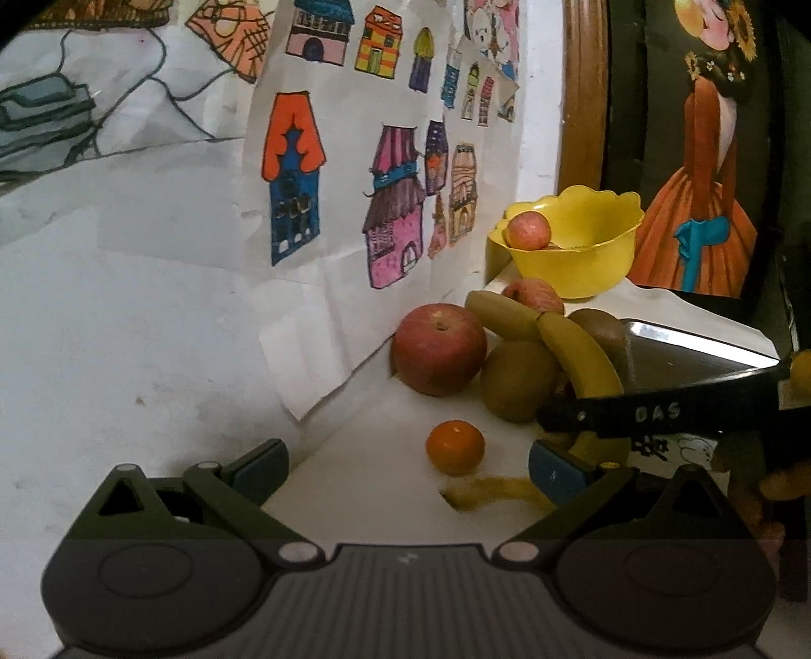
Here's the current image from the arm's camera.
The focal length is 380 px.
Prompt: Looking at the picture, what's the actual width of the small orange at (454,444)?
[A] 95 mm
[B] 19 mm
[C] 33 mm
[D] 56 mm
Response: C

Prompt: Can you tell me whether the yellow bowl or the painting at (294,158) is closer to the camera?
[A] the painting
[B] the yellow bowl
Response: A

